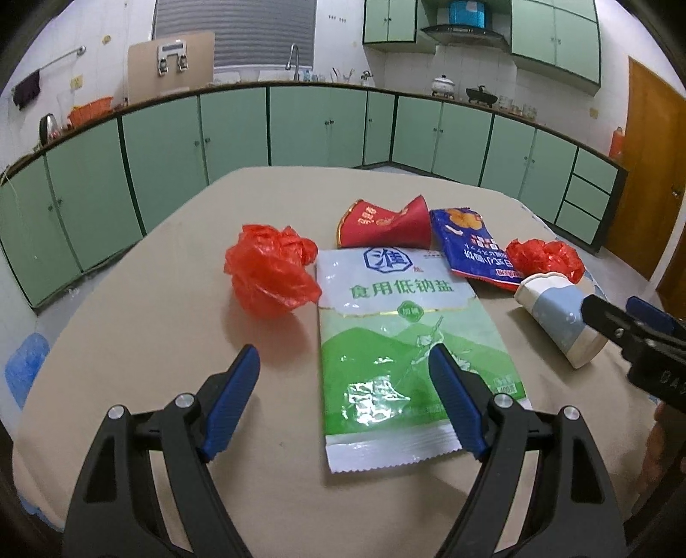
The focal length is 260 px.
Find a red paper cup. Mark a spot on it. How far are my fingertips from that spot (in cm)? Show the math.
Where the fingertips would meet: pixel (345, 351), depth ≈ 13.1 cm
Red paper cup: pixel (386, 223), depth ≈ 22.4 cm
Forward = object depth − fingertip depth = 22.4 − 13.1 = 9.3 cm
Right of the fingertips ≈ 3.5 cm
Down from the fingertips ≈ -8.6 cm
Straight-line distance = √(forward² + right² + down²) = √(9.3² + 3.5² + (-8.6)²) = 13.1 cm
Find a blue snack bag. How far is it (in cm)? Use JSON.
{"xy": [472, 249], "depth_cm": 22.2}
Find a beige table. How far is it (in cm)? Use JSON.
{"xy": [150, 344], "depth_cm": 15.3}
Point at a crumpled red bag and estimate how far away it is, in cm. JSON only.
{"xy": [270, 271], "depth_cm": 13.9}
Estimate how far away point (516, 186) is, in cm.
173.6
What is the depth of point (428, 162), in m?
2.21
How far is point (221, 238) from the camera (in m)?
0.26
